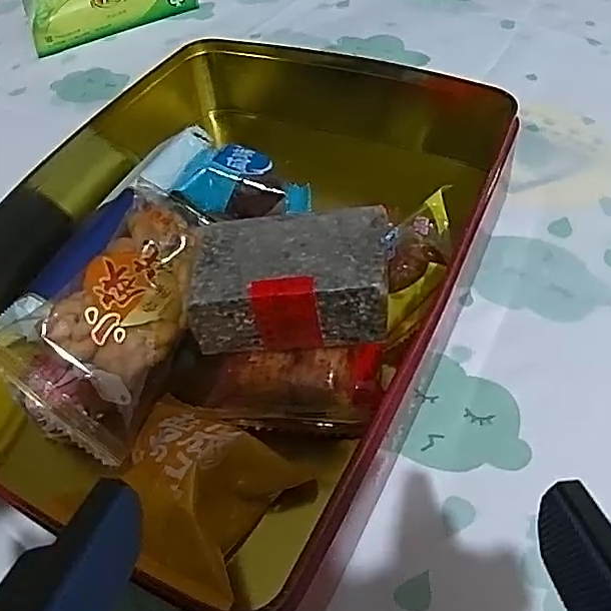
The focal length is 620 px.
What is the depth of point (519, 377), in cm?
21.8
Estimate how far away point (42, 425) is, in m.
0.195
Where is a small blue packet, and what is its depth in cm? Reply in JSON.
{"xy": [234, 175], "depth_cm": 22.0}
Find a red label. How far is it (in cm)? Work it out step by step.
Position in the image: (290, 289)
Edges: (255, 318), (317, 309)
Apparent size = sqrt((317 - 255)**2 + (318 - 309)**2) = 63 px
Real size ~ 1.8 cm
Depth = focal length * real size / apparent size = 620 * 1.8 / 63 = 17.7 cm
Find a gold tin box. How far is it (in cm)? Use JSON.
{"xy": [350, 95], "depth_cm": 28.5}
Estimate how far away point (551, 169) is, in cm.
29.0
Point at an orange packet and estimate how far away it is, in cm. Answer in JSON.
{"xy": [209, 476], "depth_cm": 16.7}
